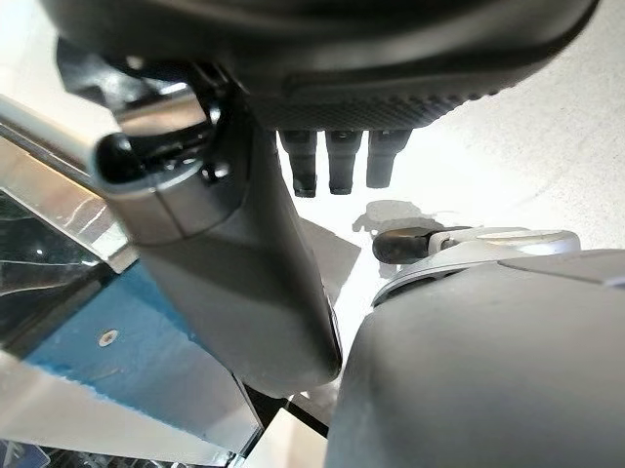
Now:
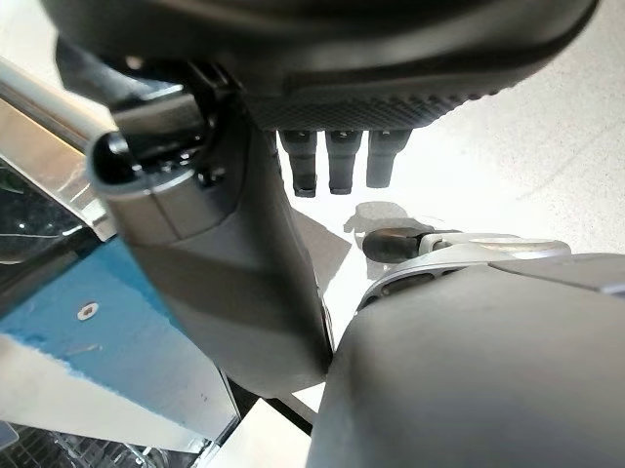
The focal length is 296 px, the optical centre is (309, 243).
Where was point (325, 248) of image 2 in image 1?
[334, 254]
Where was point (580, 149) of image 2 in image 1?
[587, 134]
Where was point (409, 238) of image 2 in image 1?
[418, 237]
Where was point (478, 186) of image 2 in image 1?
[484, 179]
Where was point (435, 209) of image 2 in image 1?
[441, 205]
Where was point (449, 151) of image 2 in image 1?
[452, 146]
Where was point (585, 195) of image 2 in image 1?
[596, 180]
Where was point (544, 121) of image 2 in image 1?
[547, 108]
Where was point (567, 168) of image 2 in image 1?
[575, 153]
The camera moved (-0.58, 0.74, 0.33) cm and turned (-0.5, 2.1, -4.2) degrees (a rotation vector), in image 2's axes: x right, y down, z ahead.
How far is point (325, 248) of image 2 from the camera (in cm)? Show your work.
Match in image 1: (334, 254)
Lens distortion: small
With the camera's turn undone = (334, 254) rotated by (0.5, -2.1, 4.2) degrees = (322, 253)
Disparity in y = 253 - 248 = 5 px, too small to triangulate
Depth ≈ 68.4 cm
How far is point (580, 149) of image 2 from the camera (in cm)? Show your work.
Match in image 1: (587, 134)
Lens distortion: small
With the camera's turn undone = (587, 134) rotated by (0.5, -2.1, 4.2) degrees = (575, 154)
Disparity in x = 575 - 580 = -5 px, too small to triangulate
Depth ≈ 53.3 cm
